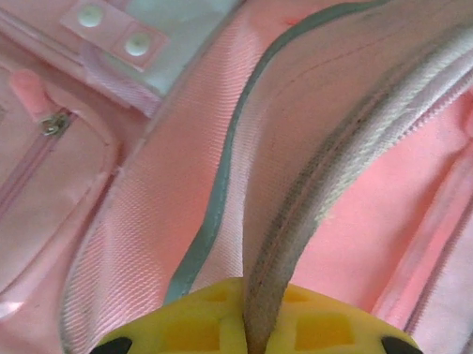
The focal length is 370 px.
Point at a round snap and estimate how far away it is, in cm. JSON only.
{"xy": [90, 15], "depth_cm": 20.6}
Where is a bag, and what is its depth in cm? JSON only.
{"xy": [172, 107], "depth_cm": 19.8}
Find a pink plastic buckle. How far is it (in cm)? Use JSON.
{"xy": [107, 27], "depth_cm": 20.4}
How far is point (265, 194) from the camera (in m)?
0.087
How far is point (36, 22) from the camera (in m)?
0.206
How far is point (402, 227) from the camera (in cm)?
22.1
